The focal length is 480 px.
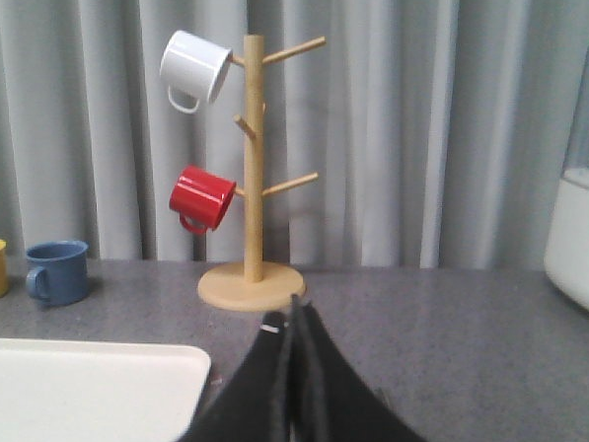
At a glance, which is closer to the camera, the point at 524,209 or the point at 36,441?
the point at 36,441

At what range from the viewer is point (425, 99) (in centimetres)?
71.7

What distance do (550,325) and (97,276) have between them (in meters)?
0.61

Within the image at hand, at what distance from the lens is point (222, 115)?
74.1 cm

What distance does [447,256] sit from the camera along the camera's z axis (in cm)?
79.6

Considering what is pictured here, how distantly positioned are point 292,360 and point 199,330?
1.646 ft

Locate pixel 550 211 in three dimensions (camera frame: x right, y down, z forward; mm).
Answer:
(387, -14, 751)

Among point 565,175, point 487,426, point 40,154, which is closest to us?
point 487,426

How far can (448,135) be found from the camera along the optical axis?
0.74 metres

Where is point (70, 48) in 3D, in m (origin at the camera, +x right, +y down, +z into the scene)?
(-0.337, -0.259, 0.725)

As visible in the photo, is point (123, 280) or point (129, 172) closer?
point (123, 280)

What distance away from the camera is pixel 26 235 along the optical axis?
2.560 ft

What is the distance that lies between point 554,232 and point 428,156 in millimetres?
197

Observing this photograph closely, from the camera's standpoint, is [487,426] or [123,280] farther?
[123,280]

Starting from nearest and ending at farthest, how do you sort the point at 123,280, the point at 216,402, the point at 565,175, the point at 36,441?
the point at 216,402 < the point at 36,441 < the point at 565,175 < the point at 123,280

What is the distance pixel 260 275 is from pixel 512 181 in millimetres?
408

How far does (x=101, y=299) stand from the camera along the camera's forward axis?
642 mm

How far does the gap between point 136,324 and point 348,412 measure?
1.815 ft

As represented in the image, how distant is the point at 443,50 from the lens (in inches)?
26.60

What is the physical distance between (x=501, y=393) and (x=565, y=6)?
533 mm

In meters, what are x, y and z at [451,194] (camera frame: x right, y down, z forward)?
(0.246, -0.041, 0.769)

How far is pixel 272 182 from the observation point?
0.77 metres

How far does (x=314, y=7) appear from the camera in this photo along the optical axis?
687 mm
